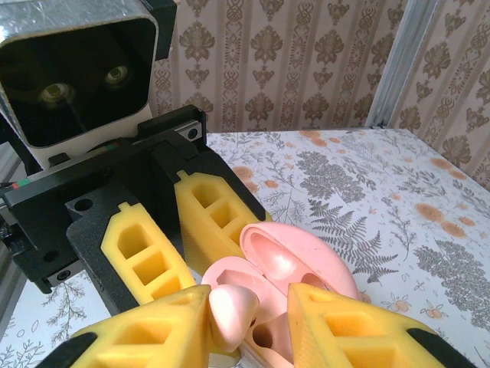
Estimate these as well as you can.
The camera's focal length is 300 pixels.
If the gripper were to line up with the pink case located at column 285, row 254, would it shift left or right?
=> Right
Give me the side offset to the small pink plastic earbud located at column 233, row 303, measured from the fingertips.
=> 0.2 inches left
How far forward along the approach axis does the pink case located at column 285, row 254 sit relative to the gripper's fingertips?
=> 0.4 inches
